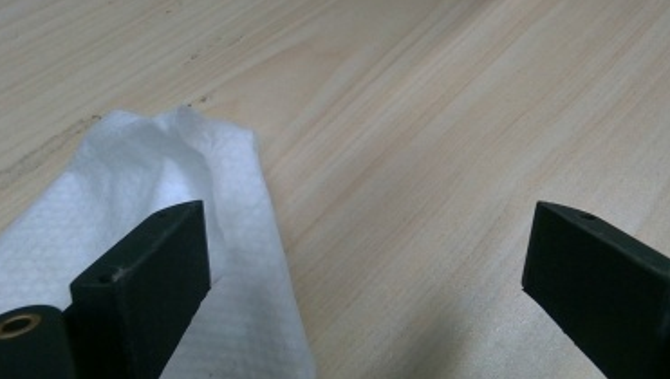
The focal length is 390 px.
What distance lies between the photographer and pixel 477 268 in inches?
5.30

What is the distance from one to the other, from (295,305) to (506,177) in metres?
0.093

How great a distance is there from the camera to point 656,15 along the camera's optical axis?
0.637ft

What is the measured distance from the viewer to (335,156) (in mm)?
153

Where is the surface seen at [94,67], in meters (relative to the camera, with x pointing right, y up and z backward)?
(-0.106, 0.054, -0.173)

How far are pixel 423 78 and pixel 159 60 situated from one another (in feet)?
0.384

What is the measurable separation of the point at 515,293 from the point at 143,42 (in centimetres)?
18.7

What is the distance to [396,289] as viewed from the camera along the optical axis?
13.1 cm

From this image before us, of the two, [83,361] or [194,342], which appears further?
[194,342]

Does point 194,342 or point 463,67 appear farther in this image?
point 463,67

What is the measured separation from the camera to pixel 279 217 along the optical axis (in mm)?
141

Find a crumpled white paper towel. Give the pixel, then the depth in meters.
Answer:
[78, 226], 0.132 meters

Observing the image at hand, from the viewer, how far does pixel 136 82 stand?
0.169m

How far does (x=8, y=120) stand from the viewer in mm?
160

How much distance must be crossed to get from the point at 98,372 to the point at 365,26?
0.170 metres

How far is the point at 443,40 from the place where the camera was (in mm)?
182

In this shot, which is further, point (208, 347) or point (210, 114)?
point (210, 114)

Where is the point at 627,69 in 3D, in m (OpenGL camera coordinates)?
(0.133, 0.055, -0.178)
